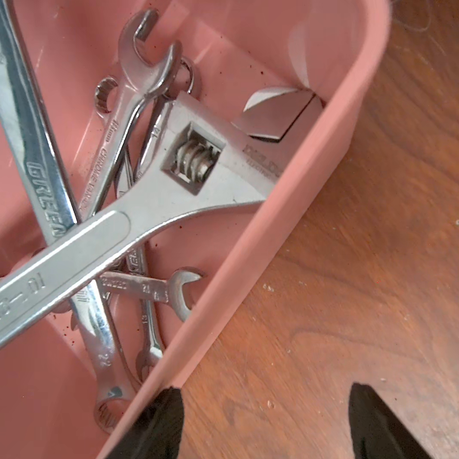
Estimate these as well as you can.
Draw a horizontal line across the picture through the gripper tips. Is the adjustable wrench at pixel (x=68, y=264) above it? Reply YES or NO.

YES

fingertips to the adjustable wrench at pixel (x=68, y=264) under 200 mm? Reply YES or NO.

YES

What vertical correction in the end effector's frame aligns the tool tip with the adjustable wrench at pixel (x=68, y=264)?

25 mm up

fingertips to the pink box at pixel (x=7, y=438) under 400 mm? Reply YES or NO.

YES

